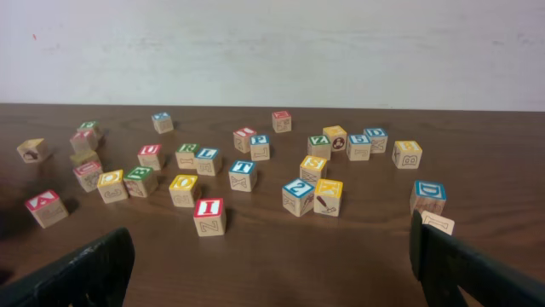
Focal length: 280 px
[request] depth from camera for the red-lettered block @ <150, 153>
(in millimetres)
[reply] 415 mm.
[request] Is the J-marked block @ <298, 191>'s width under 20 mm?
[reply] No.
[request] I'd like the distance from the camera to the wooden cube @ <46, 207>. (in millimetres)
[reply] 328 mm.
